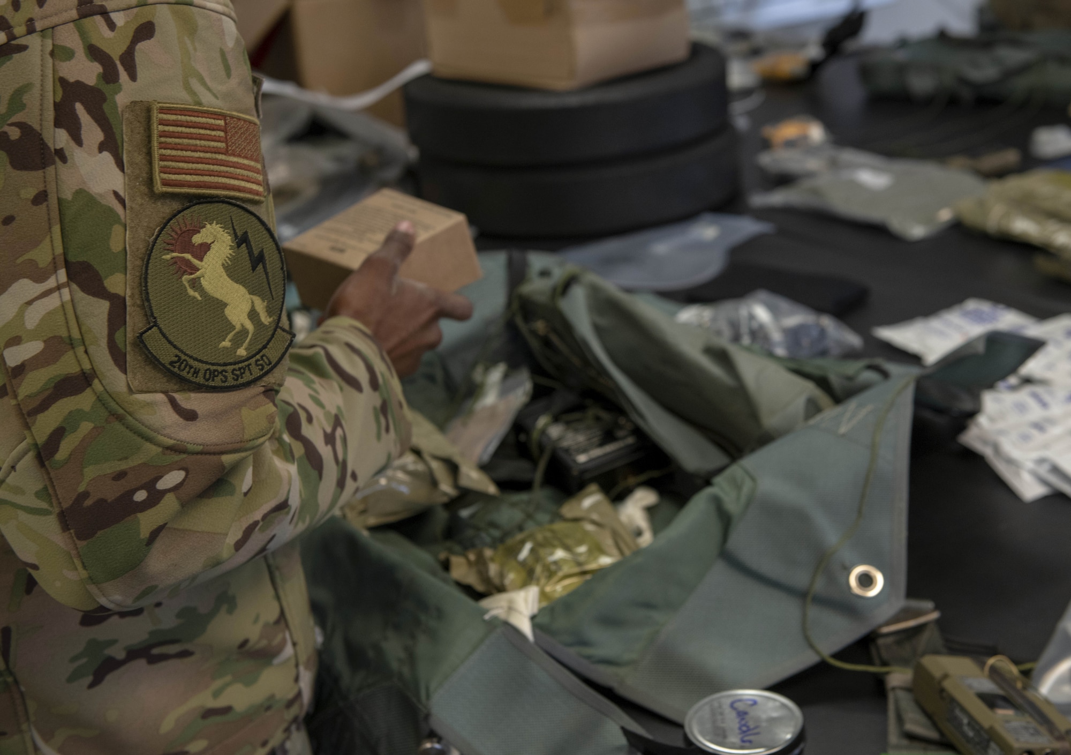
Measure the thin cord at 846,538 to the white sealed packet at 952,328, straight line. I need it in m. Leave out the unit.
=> 0.37
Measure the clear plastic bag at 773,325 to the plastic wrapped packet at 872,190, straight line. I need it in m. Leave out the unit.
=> 0.41
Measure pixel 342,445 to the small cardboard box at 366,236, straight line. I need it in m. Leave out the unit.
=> 0.23
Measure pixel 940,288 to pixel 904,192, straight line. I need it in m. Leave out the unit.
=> 0.23
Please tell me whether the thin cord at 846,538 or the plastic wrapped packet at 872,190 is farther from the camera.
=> plastic wrapped packet
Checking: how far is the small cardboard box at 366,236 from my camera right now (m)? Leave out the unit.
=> 0.99
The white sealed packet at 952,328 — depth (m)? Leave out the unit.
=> 1.22
